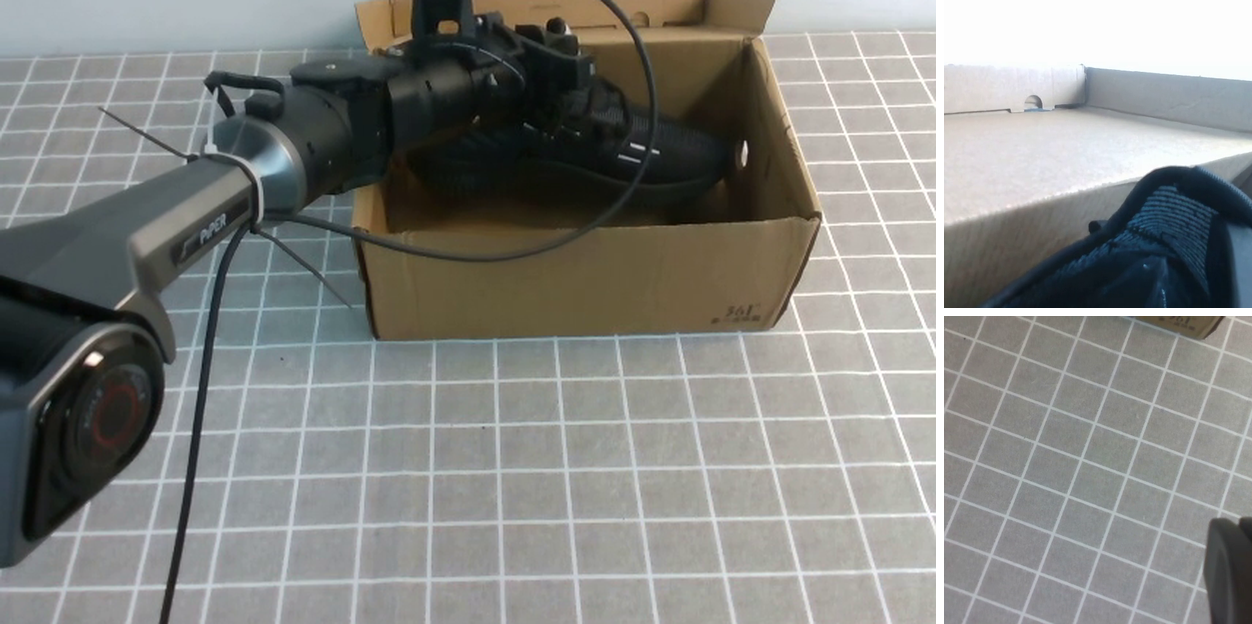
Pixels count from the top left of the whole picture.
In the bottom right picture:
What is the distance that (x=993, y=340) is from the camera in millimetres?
402

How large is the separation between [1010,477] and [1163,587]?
183mm

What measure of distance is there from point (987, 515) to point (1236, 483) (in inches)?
9.80

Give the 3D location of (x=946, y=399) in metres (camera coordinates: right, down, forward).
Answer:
(-0.153, -0.071, 0.389)

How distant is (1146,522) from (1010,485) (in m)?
0.139

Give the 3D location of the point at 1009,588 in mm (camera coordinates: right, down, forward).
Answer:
(-84, 112, 365)

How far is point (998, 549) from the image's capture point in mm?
369

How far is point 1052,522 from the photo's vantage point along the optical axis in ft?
1.233

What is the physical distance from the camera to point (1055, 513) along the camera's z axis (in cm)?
37.8

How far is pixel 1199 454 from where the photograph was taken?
0.394m

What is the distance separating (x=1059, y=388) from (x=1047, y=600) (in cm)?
21.1

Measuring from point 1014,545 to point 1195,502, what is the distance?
0.182 meters

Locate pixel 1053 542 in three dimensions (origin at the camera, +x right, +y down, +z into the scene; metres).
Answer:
(-0.043, 0.070, 0.373)

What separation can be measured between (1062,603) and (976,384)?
23.4cm

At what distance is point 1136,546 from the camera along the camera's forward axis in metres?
0.377

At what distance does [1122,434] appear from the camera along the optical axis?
0.393 meters

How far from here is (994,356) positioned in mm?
399

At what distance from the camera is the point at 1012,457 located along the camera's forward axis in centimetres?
38.4
